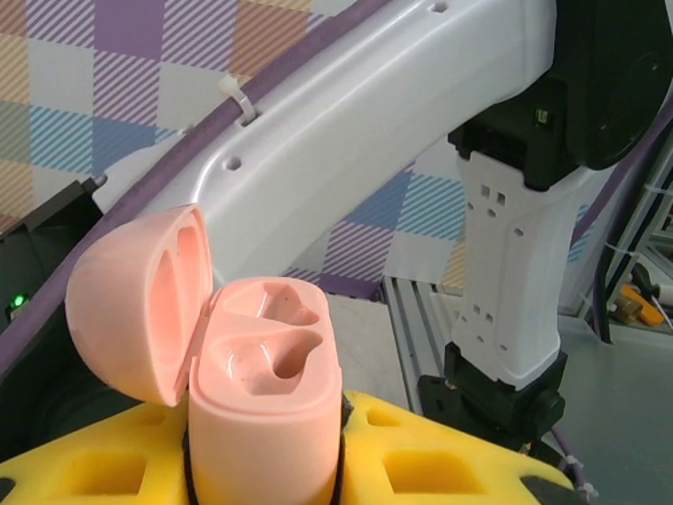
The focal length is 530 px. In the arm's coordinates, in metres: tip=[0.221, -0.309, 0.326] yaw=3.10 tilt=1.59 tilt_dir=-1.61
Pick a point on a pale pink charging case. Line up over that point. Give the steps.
Pale pink charging case: at (259, 439)
Where the gripper would land: (266, 423)
Offset right in the picture ~ -0.005 m
Offset up in the picture ~ -0.024 m
Picture right, in the arm's axes = (cos(yaw), sin(yaw)) = (cos(3.10), sin(3.10)) = (-0.999, 0.042)
Picture up, in the arm's axes = (-sin(yaw), cos(yaw)) = (-0.042, -0.999)
Move = offset right * picture right + offset up * picture up = -0.005 * (-0.999, 0.042) + (-0.024) * (-0.042, -0.999) = (0.006, 0.024) m
Goal = tip + move = (0.221, -0.309) + (0.006, 0.024) = (0.227, -0.285) m
Distance to move = sqrt(0.006**2 + 0.024**2) = 0.025 m
Lined up to begin with (within 0.02 m)? 0.025 >= 0.02, so no
